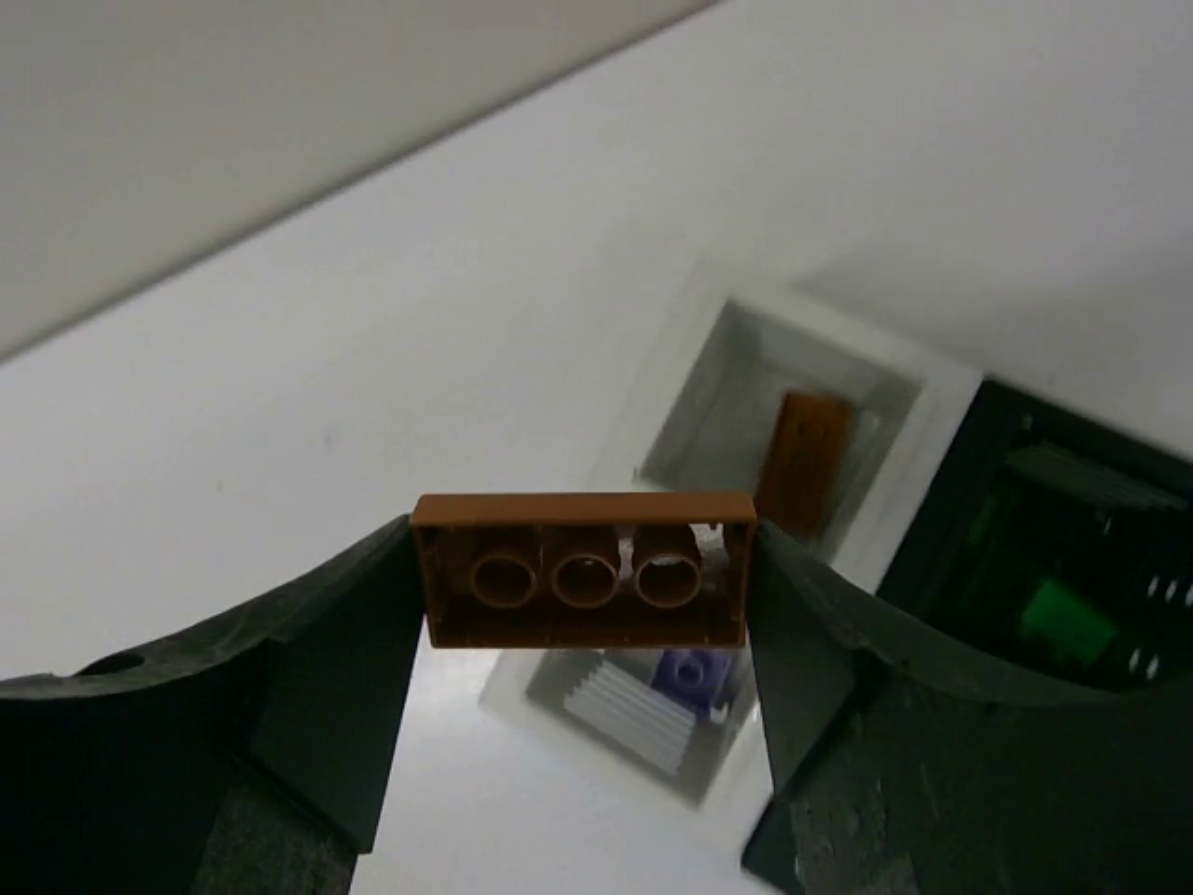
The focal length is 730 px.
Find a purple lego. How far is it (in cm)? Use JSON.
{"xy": [690, 675], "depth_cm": 33.9}
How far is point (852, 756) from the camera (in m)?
0.08
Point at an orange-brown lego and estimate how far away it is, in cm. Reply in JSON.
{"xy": [524, 569], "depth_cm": 14.1}
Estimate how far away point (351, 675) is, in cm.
10.4
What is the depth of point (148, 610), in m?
0.46
